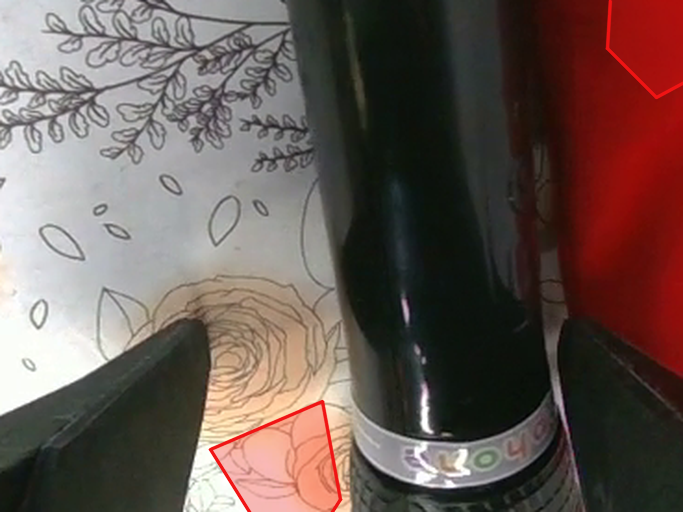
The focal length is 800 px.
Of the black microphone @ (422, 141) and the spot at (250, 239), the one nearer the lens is the black microphone @ (422, 141).
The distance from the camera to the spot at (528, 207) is 116 mm.
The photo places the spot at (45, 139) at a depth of 132 mm.
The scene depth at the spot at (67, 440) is 88 mm.
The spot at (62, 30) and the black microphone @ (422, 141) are 61 mm apart.
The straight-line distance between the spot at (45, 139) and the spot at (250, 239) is 39 mm.
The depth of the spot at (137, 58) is 129 mm.
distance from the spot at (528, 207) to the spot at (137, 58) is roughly 66 mm
